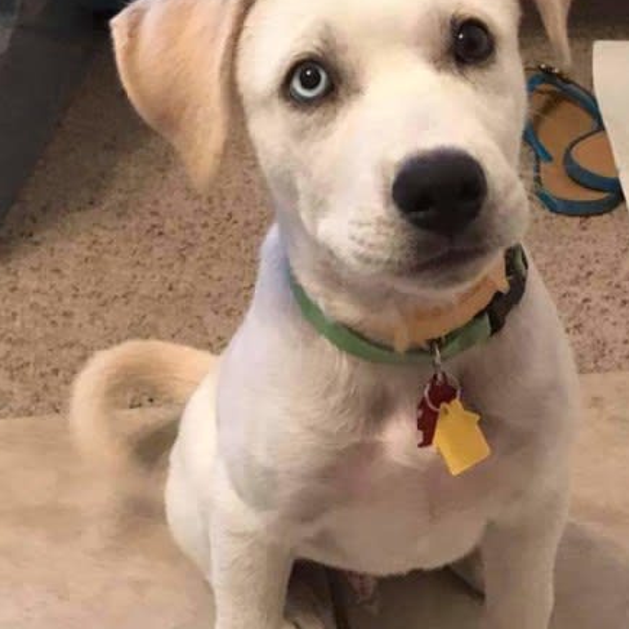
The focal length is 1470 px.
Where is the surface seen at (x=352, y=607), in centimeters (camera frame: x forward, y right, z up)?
(136, 4, -27)

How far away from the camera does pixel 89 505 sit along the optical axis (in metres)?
1.50

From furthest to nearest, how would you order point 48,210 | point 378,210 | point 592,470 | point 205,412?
1. point 48,210
2. point 592,470
3. point 205,412
4. point 378,210

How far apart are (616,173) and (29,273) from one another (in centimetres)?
81

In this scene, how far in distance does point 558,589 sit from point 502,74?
2.02 feet

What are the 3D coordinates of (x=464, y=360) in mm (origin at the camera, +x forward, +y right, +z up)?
(1013, 104, -32)

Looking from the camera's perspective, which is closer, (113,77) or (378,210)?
(378,210)

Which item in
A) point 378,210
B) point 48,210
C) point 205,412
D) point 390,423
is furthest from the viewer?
point 48,210

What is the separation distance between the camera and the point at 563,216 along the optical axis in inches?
78.7

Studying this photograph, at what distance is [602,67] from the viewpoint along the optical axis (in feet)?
7.19

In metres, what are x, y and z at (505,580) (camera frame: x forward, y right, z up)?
(1.12, 0.15, -0.21)

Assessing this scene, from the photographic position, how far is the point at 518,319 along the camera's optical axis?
1027 millimetres

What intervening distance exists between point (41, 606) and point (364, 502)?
1.57 ft

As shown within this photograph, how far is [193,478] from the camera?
1.20m

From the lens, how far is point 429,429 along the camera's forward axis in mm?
990

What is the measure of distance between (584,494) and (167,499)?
0.45 m

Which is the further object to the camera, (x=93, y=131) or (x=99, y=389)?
(x=93, y=131)

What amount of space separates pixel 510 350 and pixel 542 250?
935 millimetres

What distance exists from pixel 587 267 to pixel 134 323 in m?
0.58

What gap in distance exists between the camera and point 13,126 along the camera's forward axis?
210 centimetres

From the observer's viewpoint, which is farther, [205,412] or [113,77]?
[113,77]

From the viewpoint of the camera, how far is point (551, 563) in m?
1.12

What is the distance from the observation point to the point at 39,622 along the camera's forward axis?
4.47ft
